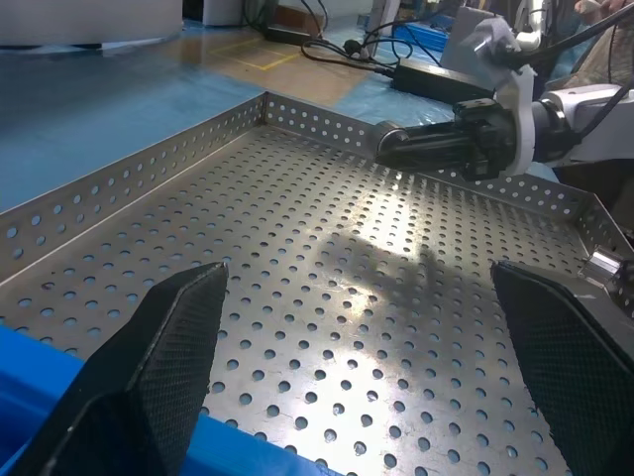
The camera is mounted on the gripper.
the spot at pixel (269,220) distance from viewpoint (centimetres): 31.4
farther target (the spot at pixel (423,202), the spot at pixel (109,295)): spot at pixel (423,202)
lens-to-spot at pixel (422,135) distance (centimetres): 30.8
extra depth of the spot at pixel (386,147) over the spot at pixel (436,455) (centimetres): 13.0
camera-to-spot at pixel (284,378) distance (centimetres): 19.9
